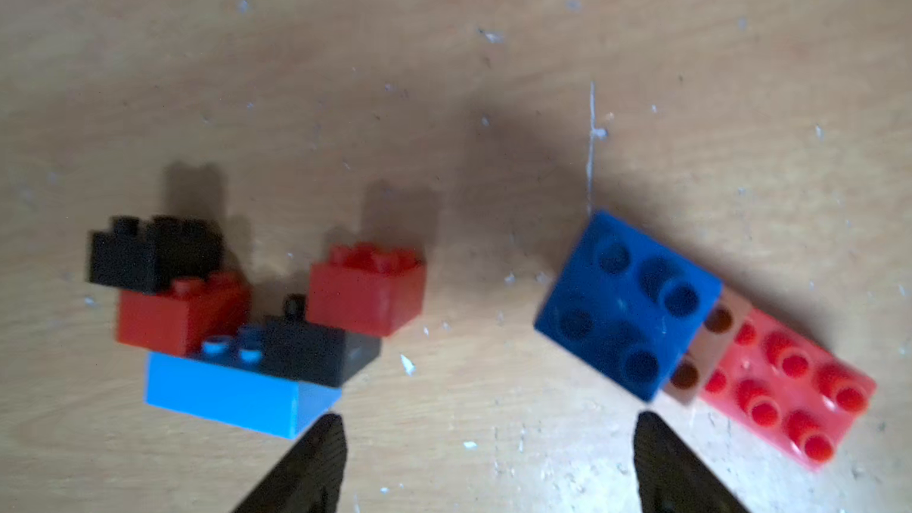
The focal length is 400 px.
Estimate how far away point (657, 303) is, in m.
0.090
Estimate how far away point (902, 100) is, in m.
0.129
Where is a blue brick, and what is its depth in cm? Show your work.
Position in the image: (222, 390)
Edge pixels: (147, 360), (332, 404)
Span in pixels = sqrt((332 - 147)^2 + (404 - 360)^2) = 190 px
Real span ≈ 6.7 cm
Distance = focal length * real span / span in pixels = 400 * 6.7 / 190 = 14.1 cm
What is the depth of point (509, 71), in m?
0.151
